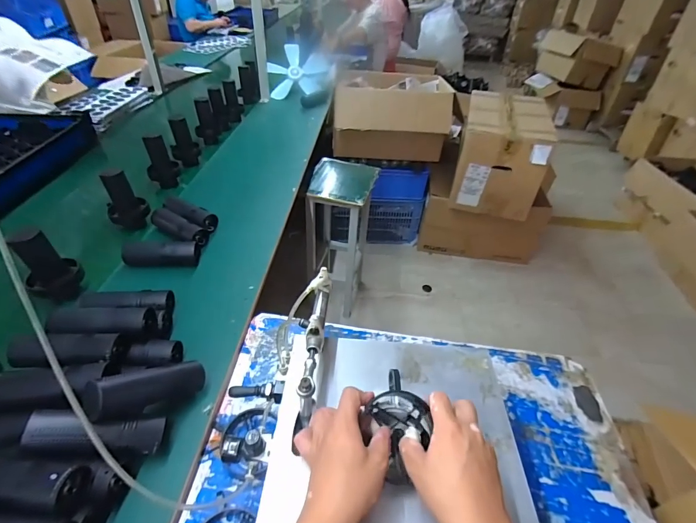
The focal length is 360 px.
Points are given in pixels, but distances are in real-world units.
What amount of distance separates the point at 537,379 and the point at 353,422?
48.8 cm

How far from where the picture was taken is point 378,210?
82.94 inches

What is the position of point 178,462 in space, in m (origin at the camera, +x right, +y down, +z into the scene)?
(-0.257, 0.305, 0.549)

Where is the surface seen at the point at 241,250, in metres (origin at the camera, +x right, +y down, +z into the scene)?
(-0.288, -0.031, 0.982)

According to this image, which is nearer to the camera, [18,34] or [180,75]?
[18,34]

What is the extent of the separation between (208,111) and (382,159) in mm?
888

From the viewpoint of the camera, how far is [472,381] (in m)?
0.51

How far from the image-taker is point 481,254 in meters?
2.03

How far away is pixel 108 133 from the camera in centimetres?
151.1

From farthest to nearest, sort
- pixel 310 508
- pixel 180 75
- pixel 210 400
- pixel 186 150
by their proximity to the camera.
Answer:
1. pixel 180 75
2. pixel 186 150
3. pixel 210 400
4. pixel 310 508

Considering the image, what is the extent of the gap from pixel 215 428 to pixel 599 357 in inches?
68.28

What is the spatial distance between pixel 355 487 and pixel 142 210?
0.94 metres

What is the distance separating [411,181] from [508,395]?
5.036ft

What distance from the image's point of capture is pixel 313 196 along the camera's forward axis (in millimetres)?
1398

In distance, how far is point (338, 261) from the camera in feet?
6.76

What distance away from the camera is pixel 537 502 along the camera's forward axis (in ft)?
1.78

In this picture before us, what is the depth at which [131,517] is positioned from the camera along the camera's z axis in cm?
48.7

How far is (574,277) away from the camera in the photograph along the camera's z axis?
6.588 ft

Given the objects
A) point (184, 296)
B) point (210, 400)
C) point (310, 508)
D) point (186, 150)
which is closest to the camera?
point (310, 508)

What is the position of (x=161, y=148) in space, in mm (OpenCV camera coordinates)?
(-578, -351, 1126)

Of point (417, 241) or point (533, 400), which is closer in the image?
point (533, 400)

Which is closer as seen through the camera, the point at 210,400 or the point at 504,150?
the point at 210,400

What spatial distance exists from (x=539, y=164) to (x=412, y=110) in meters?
0.64
